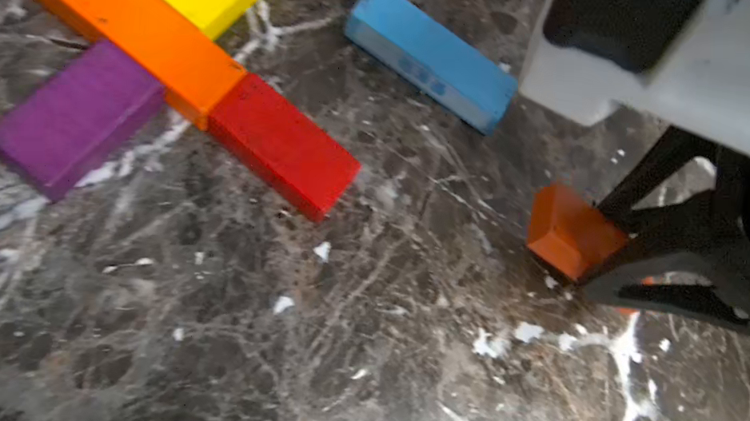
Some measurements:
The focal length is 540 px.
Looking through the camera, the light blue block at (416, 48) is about 10 inches away.
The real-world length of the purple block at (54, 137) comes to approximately 2 inches.
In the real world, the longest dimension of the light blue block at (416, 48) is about 3 inches.
